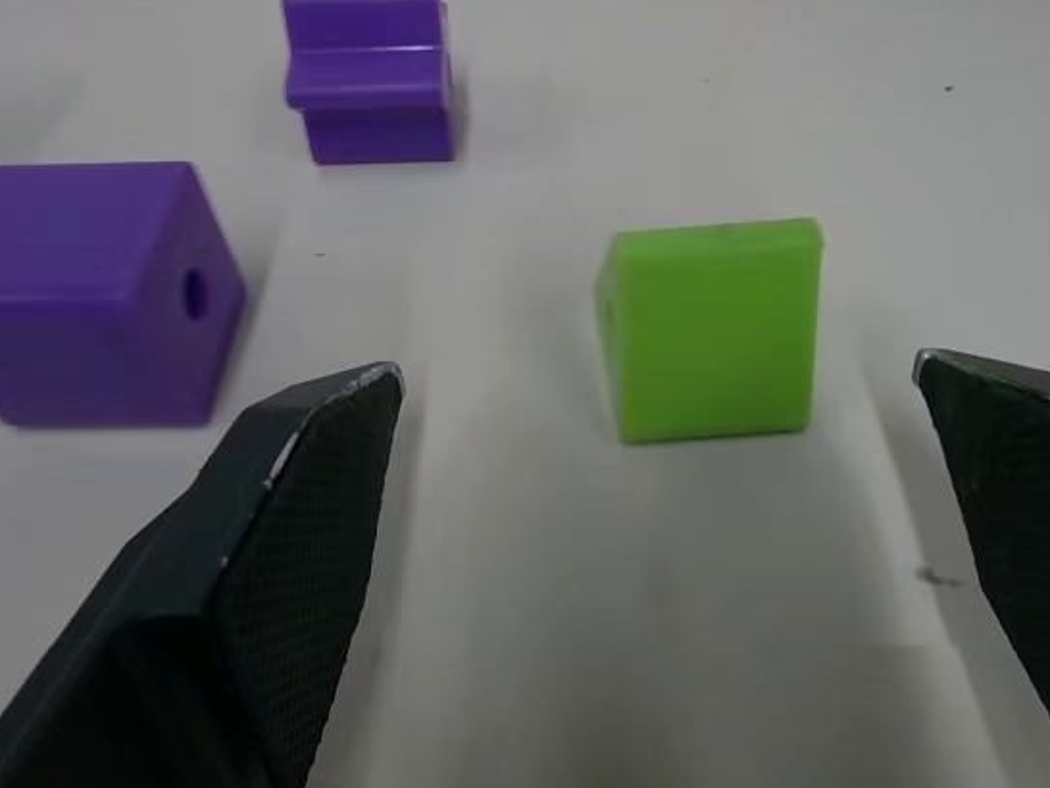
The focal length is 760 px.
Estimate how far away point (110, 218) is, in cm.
10.2
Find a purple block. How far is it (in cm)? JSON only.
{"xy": [106, 277], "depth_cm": 9.5}
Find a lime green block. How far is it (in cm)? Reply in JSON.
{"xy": [708, 310], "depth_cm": 9.9}
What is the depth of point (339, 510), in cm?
7.9
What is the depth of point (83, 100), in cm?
17.5
